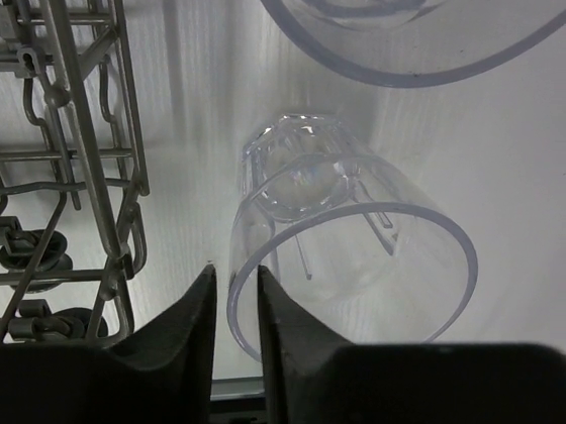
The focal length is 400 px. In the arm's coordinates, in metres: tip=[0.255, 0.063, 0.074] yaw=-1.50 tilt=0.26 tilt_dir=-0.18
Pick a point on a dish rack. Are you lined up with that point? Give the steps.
Dish rack: pixel (36, 54)
Spot straight below the gripper: (227, 184)
Offset right in the image: about -0.072 m
Offset up in the image: about 0.068 m
Image right, in the arm's axes = (cos(yaw), sin(yaw)) = (cos(-1.50), sin(-1.50)) = (0.071, -0.997)
Image up, in the arm's axes = (-sin(yaw), cos(yaw)) = (0.997, 0.071)
Move = offset right * image right + offset up * image up = -0.072 * (0.071, -0.997) + 0.068 * (0.997, 0.071) = (0.063, 0.077) m
Goal = tip + move = (0.255, 0.063) + (0.063, 0.077) = (0.318, 0.140) m
Distance to move = sqrt(0.063^2 + 0.077^2) = 0.099 m
Lined up (within 0.02 m)? 0.099 >= 0.02, so no
